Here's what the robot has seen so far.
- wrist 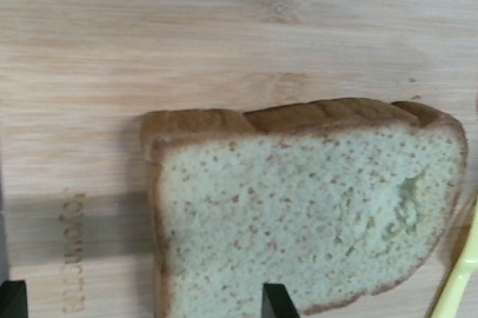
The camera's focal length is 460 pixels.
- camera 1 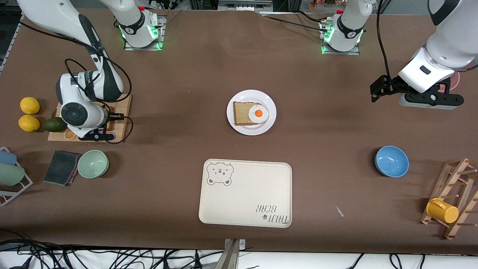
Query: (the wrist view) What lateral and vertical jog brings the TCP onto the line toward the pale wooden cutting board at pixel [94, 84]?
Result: left: 19 millimeters, up: 77 millimeters
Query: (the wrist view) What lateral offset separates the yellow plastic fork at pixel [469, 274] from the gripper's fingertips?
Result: right: 178 millimeters
